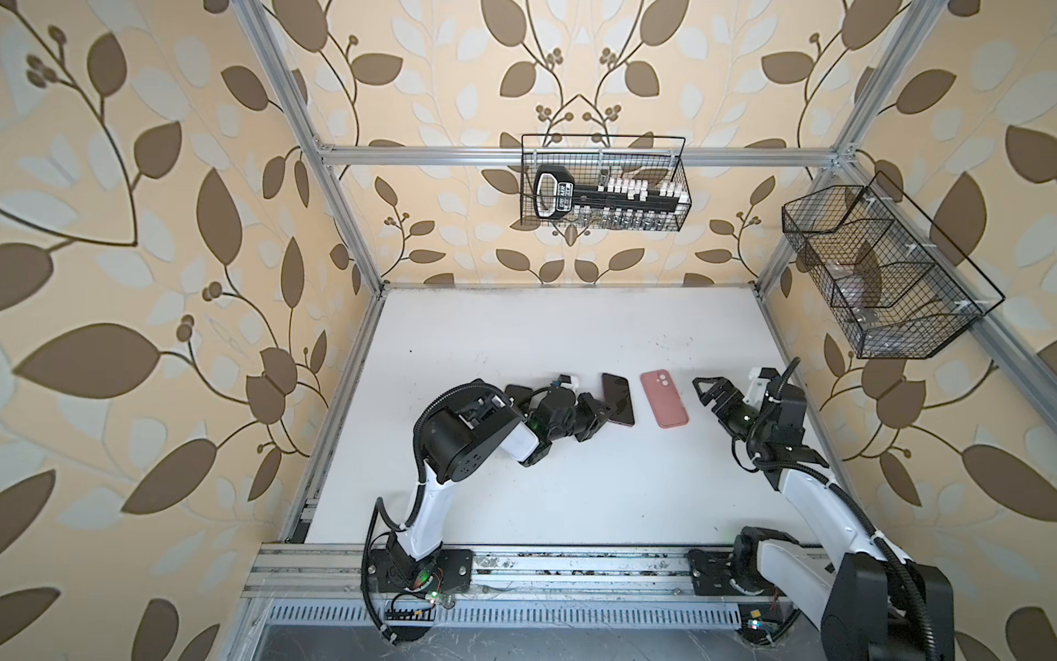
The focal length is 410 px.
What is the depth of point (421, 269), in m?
1.223
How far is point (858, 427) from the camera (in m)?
0.871
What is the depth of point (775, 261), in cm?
116.2
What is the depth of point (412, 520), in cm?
59.4
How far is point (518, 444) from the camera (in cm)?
67.9
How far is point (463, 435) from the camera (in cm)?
53.9
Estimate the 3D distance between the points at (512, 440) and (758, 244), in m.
0.914
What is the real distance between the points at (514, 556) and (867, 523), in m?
0.572
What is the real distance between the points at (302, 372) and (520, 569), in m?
0.634
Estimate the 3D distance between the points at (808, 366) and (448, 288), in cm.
102.3
